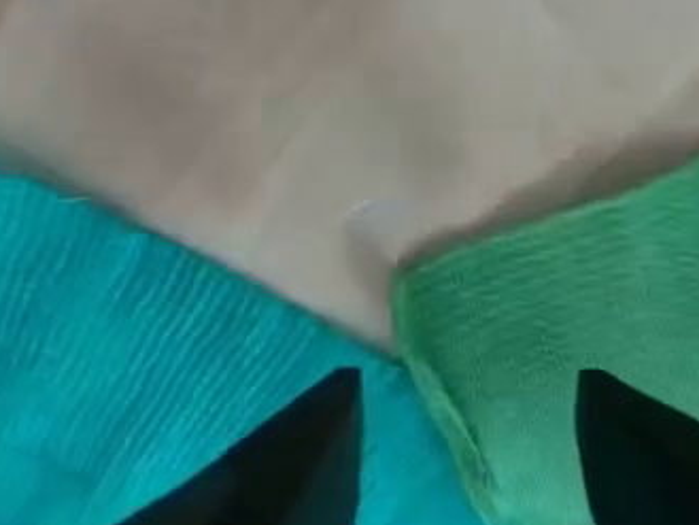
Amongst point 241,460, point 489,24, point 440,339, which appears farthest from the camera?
point 440,339

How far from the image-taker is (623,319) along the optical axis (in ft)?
0.413

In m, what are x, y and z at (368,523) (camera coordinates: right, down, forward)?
(0.004, 0.057, 0.149)

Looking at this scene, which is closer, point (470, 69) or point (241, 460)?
point (241, 460)

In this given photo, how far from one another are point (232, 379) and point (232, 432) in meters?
0.013

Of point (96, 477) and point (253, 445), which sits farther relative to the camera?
point (96, 477)

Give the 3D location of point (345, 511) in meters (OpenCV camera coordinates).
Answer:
(0.000, 0.033, 0.090)

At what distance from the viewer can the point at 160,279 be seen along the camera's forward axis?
0.409 feet

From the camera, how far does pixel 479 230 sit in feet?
0.392

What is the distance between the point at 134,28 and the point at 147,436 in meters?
0.078

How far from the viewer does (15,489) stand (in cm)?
14.8

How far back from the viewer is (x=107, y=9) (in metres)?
0.106

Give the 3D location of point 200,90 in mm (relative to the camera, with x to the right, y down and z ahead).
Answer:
(-23, -27, 111)

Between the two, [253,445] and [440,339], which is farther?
[440,339]

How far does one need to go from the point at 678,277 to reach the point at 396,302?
2.06 inches

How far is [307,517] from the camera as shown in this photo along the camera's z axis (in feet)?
0.231

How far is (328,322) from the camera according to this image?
0.129 m

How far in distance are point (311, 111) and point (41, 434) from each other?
86mm

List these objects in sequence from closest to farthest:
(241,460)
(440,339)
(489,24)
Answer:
(241,460) < (489,24) < (440,339)

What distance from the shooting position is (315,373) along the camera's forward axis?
0.132m

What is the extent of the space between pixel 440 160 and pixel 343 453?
52 millimetres

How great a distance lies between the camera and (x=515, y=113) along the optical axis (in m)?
0.110
